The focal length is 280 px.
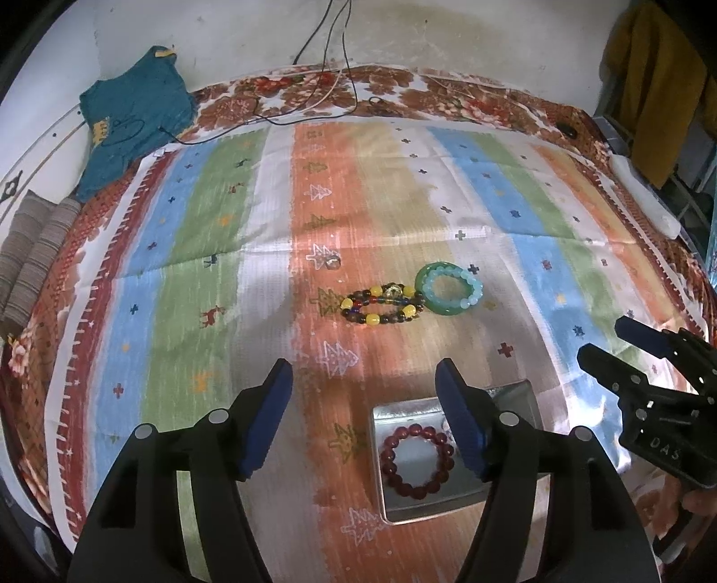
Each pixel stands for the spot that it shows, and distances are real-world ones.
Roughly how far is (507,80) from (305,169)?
0.960 meters

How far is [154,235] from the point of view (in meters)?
0.343

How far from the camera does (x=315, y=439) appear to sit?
8.52 inches

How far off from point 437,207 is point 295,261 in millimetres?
227

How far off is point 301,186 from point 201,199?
177mm

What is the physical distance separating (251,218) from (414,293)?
252 mm

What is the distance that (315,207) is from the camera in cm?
38.5

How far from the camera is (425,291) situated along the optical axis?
318mm

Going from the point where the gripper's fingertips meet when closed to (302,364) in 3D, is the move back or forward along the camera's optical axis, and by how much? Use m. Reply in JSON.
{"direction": "forward", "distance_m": 0.124}

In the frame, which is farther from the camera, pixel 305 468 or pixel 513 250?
pixel 513 250

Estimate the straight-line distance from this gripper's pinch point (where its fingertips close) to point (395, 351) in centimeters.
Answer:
15.3

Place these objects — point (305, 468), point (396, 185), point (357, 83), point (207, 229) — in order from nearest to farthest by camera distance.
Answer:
point (305, 468) < point (207, 229) < point (396, 185) < point (357, 83)

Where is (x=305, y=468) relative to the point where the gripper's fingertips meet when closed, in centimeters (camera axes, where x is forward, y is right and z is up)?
(6.9, -4.9, -11.3)

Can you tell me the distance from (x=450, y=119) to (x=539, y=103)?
54.8 centimetres

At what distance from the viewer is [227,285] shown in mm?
300

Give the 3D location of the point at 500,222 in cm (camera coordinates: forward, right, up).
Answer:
(39.6, 22.2, 11.8)

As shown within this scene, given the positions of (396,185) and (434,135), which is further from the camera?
(434,135)

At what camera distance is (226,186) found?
1.329ft

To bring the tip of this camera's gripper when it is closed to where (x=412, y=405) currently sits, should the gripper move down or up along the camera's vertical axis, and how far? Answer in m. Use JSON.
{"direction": "down", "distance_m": 0.047}

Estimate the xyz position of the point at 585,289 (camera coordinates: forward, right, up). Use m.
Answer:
(0.343, 0.364, 0.010)

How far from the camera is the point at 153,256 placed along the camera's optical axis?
0.319 metres

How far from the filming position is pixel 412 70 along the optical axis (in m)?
0.689

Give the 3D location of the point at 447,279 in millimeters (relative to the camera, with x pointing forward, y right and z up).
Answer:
(332, 105, 20)

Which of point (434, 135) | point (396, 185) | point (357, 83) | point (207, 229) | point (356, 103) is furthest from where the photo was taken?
point (357, 83)

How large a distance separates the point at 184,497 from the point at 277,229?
1.122ft

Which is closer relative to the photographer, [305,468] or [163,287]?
[305,468]

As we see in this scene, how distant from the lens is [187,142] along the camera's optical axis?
1.672ft
